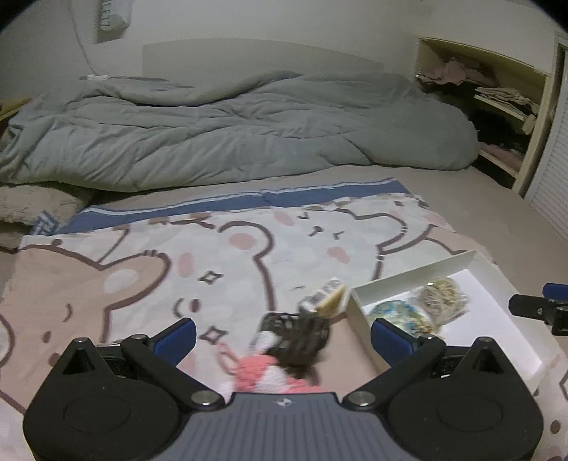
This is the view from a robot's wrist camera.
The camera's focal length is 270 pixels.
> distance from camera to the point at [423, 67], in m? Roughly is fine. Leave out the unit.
1.07
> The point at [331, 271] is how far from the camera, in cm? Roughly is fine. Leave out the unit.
43
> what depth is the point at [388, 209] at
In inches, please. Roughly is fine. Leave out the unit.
23
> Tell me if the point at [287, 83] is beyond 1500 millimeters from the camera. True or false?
false
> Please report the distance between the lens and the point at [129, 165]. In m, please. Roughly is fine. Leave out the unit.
0.53
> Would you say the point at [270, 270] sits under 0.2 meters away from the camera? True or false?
false
